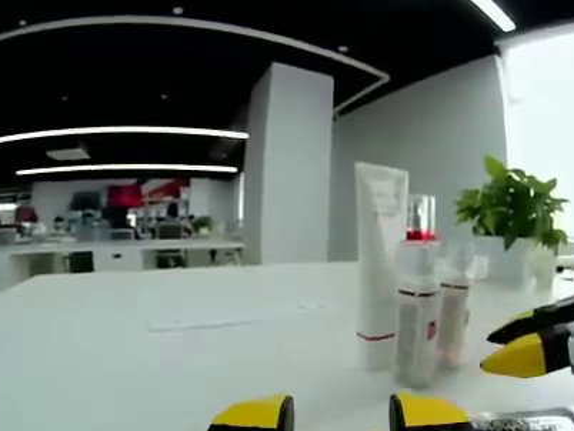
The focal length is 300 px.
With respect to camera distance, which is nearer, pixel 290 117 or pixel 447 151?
pixel 447 151

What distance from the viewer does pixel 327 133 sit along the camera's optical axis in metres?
3.013

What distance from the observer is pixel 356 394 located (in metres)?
0.193

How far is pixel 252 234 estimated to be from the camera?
2.873 m

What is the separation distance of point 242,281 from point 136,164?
15.087 feet

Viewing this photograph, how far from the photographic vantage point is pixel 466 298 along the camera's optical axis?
0.224 meters

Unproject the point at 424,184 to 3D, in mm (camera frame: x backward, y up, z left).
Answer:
(-2598, 313, -1264)

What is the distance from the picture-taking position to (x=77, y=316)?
0.339 metres

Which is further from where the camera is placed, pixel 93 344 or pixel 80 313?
pixel 80 313

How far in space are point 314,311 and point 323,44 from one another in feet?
9.336

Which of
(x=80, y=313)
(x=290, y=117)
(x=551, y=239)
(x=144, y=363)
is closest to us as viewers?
(x=144, y=363)

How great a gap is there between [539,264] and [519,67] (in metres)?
2.189

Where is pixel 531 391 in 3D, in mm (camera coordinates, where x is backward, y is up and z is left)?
(-150, -137, -192)

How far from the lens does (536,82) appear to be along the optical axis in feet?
5.321

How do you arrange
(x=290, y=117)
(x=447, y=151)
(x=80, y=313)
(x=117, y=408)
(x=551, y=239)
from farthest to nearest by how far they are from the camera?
(x=290, y=117)
(x=447, y=151)
(x=551, y=239)
(x=80, y=313)
(x=117, y=408)

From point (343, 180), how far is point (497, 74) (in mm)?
2204

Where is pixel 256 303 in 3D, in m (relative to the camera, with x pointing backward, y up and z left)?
(-0.474, -0.140, 0.052)

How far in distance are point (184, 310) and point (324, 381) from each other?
0.270 meters

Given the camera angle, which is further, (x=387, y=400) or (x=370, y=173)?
(x=370, y=173)

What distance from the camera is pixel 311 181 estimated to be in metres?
2.912

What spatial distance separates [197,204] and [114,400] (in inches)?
183.04

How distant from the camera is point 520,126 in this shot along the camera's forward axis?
178.0cm

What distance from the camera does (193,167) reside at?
4.723 metres
